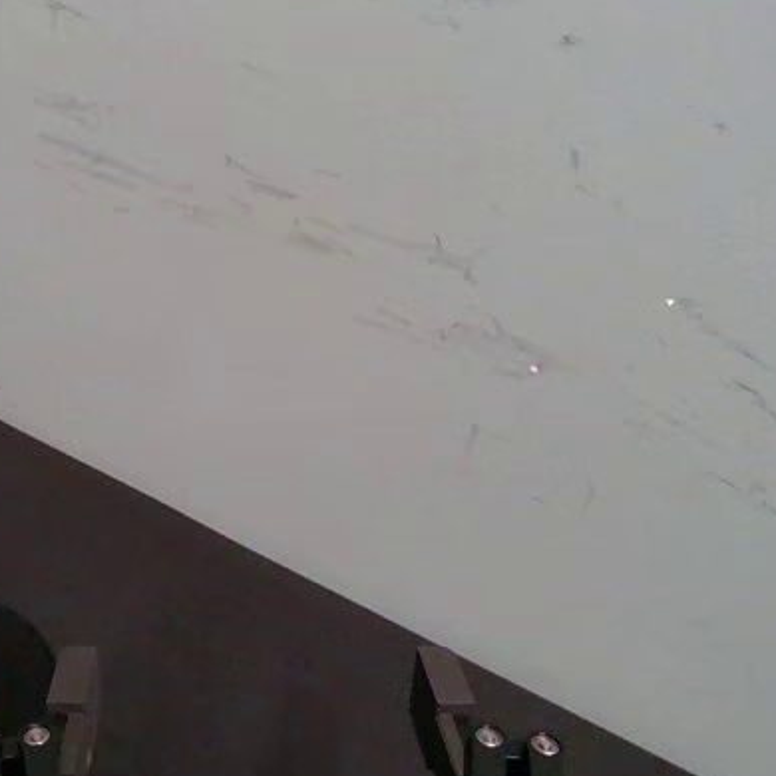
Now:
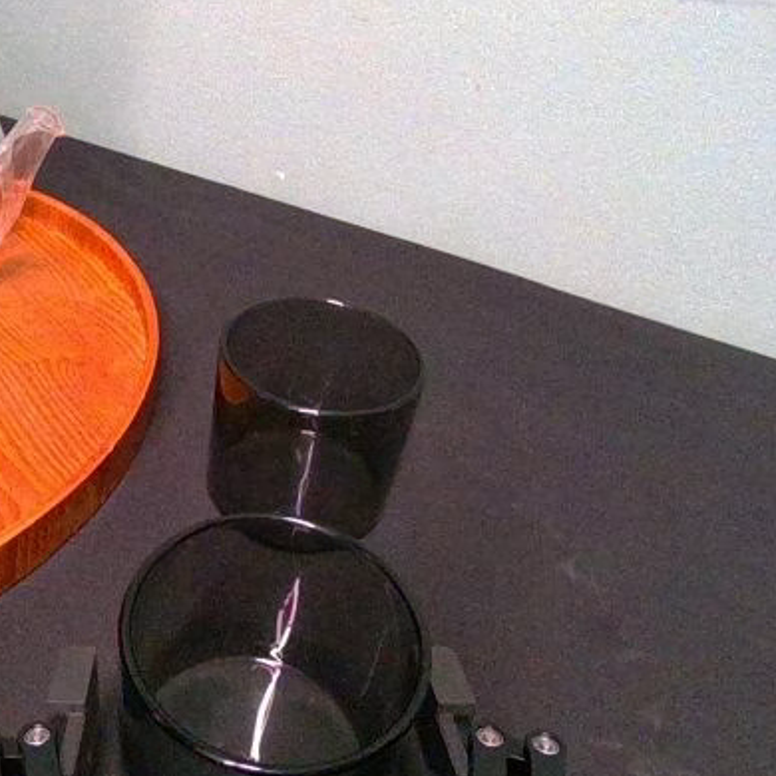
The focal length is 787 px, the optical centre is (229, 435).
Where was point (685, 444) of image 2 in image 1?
[332, 734]
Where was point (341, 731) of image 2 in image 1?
out of view
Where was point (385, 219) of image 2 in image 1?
[91, 449]
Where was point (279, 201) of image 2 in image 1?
out of view
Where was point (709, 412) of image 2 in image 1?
[358, 696]
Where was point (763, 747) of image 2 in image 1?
out of view
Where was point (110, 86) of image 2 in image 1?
out of view
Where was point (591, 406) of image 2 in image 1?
[253, 688]
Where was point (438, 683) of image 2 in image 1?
on the gripper
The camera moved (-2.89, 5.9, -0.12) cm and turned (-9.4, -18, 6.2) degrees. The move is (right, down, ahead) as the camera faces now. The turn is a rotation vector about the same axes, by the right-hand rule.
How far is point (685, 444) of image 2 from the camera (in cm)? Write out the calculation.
Same point in image 1: (332, 734)
Lens distortion: small
Without the rotation = (332, 734) rotated by (9.4, 18, -6.2) degrees = (619, 588)
Disparity in y = 588 - 444 = 144 px
Pixels from centre = 588 - 435 = 153 px
Depth = (focal length * move down - pixels from centre * move ahead) / disparity = (787 * 5.9 - 153 * (-0.12)) / 144 = (4643.3 - (-18.36)) / 144 = 4661.66 / 144 = 32.4 cm
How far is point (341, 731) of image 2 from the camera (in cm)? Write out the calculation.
Same point in image 1: out of view, so can't triangulate
Depth by eye ~ 19.0 cm
